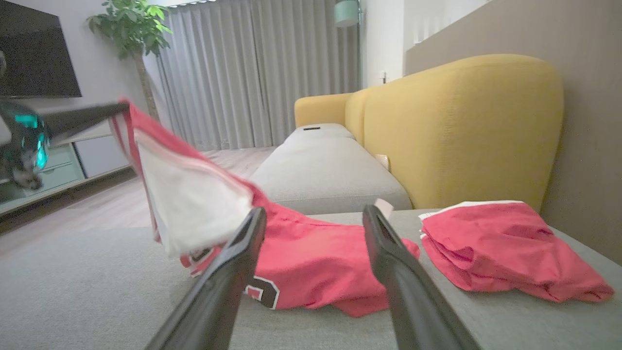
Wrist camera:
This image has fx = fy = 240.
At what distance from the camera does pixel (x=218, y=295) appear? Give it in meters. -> 0.068 m
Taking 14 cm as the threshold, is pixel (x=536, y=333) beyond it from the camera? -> Yep
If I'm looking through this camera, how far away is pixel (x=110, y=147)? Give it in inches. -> 88.7 in
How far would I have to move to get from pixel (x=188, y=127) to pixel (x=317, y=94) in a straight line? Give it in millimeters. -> 2154 mm
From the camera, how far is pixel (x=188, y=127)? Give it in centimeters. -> 387.0 cm
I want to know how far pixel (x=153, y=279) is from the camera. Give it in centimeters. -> 32.2 cm
